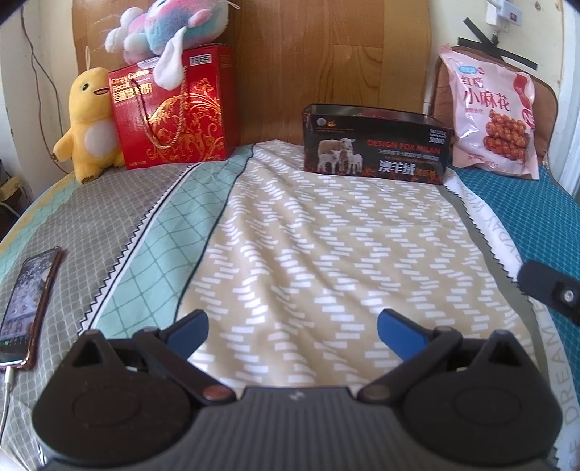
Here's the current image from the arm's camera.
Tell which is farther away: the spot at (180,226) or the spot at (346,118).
The spot at (346,118).

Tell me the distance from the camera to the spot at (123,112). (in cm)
34.4 cm.

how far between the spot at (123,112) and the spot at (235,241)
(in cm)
34.5 cm.

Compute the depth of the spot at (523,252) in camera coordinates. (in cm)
21.5 cm.

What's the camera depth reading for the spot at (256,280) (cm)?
19.3 cm.

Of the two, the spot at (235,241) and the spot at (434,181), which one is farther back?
The spot at (434,181).

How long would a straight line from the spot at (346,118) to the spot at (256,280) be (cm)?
22.8 cm.

